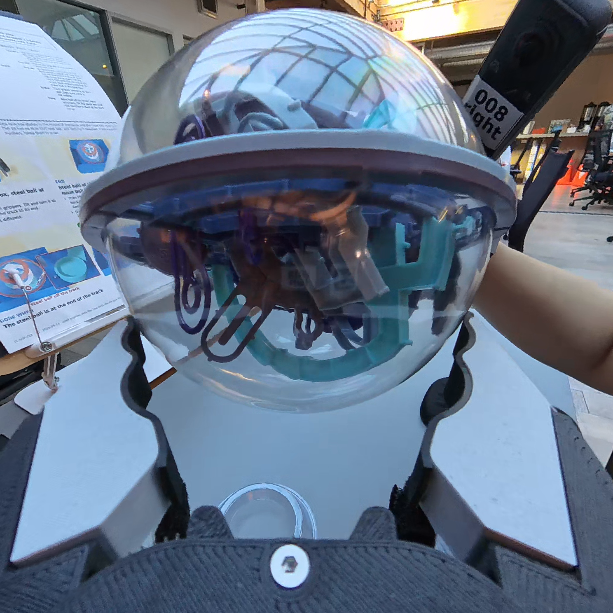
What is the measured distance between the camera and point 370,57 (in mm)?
99

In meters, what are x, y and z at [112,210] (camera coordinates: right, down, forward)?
(-0.050, -0.024, 0.088)

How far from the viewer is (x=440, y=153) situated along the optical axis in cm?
7.6

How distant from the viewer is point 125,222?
90mm

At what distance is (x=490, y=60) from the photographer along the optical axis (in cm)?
21.5

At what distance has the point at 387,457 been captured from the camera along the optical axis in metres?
0.397

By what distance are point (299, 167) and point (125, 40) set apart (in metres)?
5.636

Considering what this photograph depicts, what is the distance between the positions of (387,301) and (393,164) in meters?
0.034

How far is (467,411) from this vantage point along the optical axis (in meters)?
0.080

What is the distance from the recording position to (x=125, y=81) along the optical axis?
4242 millimetres

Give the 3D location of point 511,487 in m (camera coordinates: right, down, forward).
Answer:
(0.040, 0.035, 0.062)

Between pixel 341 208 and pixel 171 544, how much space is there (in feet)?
0.240

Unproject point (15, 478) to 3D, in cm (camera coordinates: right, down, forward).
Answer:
(-5.9, 3.5, 6.3)

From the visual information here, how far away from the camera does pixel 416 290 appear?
9.3cm

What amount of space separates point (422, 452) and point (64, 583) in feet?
0.222

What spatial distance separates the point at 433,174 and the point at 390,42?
0.056 m

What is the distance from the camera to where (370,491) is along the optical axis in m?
0.356
